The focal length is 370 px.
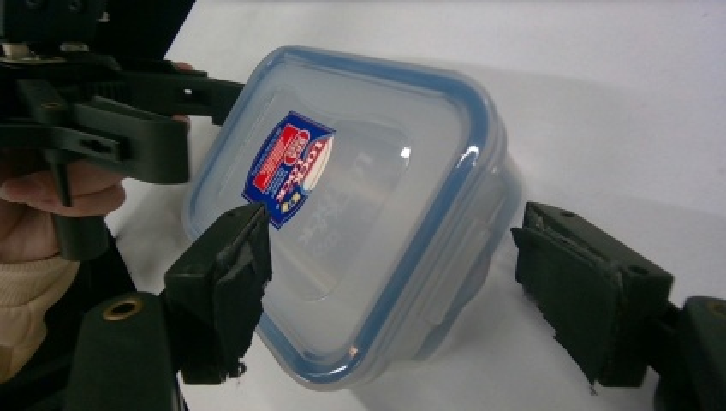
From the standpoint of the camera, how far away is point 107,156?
0.13 m

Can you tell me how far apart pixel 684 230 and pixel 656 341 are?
5.5cm

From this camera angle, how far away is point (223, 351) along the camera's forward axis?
0.07m

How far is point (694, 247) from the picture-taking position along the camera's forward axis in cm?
9.8

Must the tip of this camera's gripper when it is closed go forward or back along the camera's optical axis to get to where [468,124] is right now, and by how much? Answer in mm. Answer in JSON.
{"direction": "back", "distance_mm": 21}

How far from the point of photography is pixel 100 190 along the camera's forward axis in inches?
7.40

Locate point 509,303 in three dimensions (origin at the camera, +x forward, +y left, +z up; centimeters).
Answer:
(12.1, -4.8, -3.2)

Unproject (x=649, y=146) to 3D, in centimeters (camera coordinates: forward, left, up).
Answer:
(11.1, -8.7, 1.8)

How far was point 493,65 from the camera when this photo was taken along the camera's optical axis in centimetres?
15.4

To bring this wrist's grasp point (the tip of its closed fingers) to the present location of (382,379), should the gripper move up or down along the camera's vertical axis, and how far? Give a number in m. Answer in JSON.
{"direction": "down", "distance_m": 0.059}

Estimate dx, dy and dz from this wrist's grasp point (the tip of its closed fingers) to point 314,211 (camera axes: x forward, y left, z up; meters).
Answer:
(0.000, 0.023, 0.005)

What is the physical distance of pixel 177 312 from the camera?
6.4cm

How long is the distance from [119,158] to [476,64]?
0.14 metres

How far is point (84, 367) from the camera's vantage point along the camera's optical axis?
50 millimetres

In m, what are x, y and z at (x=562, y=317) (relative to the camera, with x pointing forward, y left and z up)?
(0.080, -0.043, -0.024)

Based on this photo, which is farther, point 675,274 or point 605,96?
point 605,96

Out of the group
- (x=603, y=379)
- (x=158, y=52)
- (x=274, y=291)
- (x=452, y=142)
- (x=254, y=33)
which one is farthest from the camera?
(x=158, y=52)

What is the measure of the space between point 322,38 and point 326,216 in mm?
168

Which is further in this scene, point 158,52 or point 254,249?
point 158,52

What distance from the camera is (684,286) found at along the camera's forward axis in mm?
97

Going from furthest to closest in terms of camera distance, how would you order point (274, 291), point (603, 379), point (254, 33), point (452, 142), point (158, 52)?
point (158, 52)
point (254, 33)
point (274, 291)
point (452, 142)
point (603, 379)

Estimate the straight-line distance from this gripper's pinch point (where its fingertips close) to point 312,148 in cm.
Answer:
3.7

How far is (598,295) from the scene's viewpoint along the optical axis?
0.07m

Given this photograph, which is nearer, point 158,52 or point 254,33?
point 254,33

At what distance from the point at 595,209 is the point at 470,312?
5.2 cm

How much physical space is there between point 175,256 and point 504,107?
23.0 centimetres

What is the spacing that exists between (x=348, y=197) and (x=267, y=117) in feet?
0.20
